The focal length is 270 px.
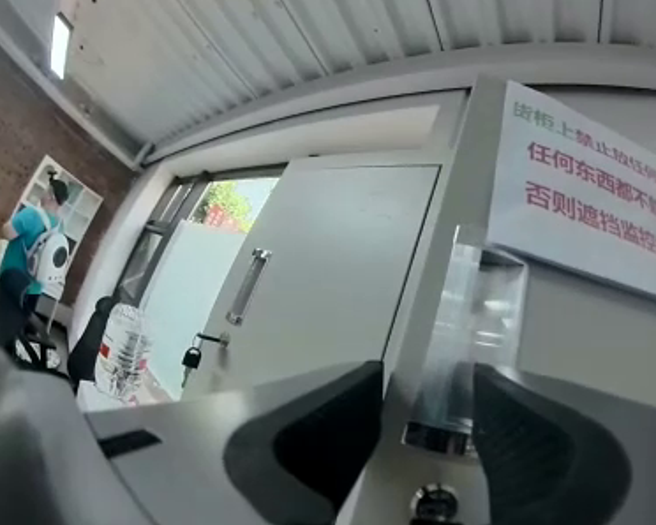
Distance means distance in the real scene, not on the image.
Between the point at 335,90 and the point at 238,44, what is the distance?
826mm

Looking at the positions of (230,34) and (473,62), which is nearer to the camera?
(473,62)

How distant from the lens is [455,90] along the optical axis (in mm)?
955

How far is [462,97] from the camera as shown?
916 millimetres

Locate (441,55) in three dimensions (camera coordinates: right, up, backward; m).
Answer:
(0.461, 0.978, -0.952)

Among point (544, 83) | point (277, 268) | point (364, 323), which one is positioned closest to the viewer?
point (364, 323)

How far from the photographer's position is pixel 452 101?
939 mm

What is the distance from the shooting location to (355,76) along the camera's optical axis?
1258 millimetres

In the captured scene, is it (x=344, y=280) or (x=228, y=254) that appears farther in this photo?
(x=228, y=254)

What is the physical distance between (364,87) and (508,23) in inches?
29.91

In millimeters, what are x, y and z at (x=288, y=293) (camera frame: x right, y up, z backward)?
(-48, -37, -334)

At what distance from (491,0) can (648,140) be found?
0.843 metres

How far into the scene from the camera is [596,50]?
0.488 metres

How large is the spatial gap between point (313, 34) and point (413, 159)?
1.450 m

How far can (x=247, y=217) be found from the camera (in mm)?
2060

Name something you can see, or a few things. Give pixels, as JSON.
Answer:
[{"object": "lock", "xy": [432, 502]}]

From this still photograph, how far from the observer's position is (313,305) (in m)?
0.305

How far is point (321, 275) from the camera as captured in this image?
31.5cm
